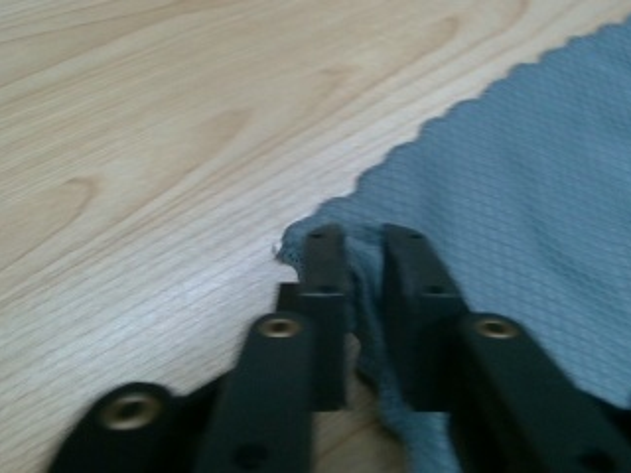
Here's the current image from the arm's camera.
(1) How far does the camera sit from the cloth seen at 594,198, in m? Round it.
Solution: Approx. 0.11 m.
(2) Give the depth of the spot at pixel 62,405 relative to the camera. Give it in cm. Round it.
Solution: Approx. 10 cm.
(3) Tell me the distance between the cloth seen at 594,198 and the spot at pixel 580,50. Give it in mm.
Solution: Approx. 70 mm.
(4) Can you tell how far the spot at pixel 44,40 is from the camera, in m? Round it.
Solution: Approx. 0.15 m.
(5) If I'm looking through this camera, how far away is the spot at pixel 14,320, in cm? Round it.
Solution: Approx. 11 cm.
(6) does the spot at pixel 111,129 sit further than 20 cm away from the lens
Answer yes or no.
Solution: No.
